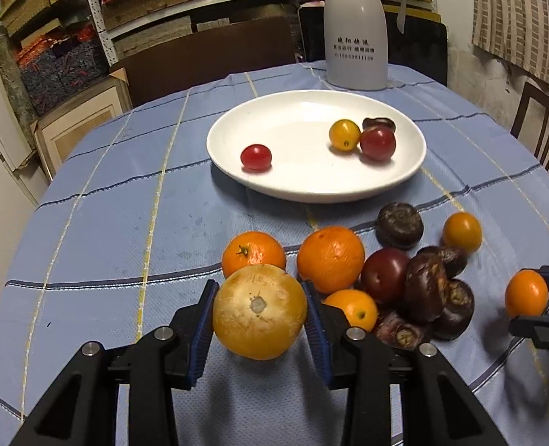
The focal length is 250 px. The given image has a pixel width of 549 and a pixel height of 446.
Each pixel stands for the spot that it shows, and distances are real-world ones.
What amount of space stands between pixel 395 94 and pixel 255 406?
0.540m

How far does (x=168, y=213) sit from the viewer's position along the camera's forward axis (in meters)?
0.246

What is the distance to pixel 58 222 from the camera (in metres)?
0.264

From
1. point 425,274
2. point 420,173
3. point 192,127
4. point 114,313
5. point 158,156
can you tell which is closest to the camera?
point 425,274

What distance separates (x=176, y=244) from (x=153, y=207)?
0.229ft

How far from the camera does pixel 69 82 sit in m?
0.818

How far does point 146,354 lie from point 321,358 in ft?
0.189

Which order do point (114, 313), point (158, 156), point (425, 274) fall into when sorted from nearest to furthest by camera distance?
point (425, 274) < point (114, 313) < point (158, 156)

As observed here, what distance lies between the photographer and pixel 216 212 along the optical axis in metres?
0.238

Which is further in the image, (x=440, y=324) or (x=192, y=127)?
(x=192, y=127)

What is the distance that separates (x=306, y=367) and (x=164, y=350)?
0.102 meters

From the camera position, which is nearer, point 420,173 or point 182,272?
point 182,272

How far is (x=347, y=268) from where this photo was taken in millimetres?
148

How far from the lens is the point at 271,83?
49.7 cm

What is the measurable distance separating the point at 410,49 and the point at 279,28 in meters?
0.817

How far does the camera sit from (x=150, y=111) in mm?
498

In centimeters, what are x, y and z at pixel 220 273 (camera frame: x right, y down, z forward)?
(-4.2, 4.0, 19.1)

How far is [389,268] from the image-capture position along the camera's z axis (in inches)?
5.63

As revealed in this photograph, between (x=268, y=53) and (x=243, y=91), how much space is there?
0.741m

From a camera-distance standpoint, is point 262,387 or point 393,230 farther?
point 393,230

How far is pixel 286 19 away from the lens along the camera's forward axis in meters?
0.896

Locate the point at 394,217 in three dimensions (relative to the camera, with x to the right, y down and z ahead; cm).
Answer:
(9.7, -0.5, 18.4)

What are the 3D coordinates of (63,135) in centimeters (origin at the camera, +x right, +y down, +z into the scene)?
(-107.2, -46.2, 87.4)
